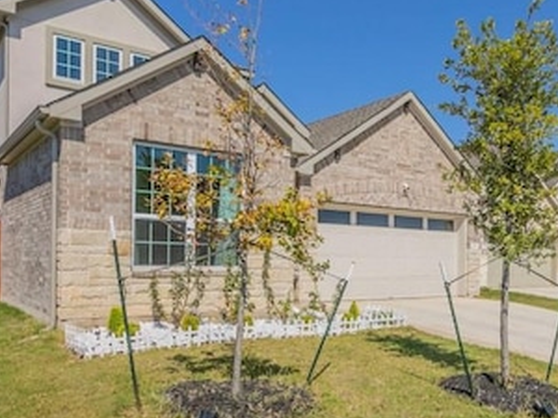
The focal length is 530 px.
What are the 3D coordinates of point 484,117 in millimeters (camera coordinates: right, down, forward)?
(2589, -1142, 6463)

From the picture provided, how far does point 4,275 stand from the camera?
547 inches

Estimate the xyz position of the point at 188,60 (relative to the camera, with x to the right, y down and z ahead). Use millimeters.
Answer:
(-1645, -2851, 11081)

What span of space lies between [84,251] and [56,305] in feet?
3.38

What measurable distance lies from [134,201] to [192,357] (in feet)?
11.7

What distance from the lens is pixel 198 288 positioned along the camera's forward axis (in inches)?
432

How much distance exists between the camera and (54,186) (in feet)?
33.2

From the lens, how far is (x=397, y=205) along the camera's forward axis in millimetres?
15627

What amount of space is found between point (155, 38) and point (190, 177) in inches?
461

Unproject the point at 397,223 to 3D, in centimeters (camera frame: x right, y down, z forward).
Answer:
(364, 46, 1586)

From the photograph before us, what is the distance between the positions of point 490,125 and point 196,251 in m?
6.25

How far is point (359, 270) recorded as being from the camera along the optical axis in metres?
15.1

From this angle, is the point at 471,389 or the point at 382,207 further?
the point at 382,207

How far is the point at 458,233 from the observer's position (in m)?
17.0

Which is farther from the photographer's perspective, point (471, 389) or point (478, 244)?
point (478, 244)

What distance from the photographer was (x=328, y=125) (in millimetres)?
18183

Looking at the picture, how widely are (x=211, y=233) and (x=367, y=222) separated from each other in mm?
9786

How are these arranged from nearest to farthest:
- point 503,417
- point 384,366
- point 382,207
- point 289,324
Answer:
point 503,417
point 384,366
point 289,324
point 382,207

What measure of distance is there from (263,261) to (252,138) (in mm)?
6028

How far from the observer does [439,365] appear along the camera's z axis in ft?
25.4

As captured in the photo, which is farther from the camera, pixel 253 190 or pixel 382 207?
pixel 382 207

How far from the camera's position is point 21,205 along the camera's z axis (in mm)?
12503

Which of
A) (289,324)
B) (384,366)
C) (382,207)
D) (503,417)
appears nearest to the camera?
(503,417)
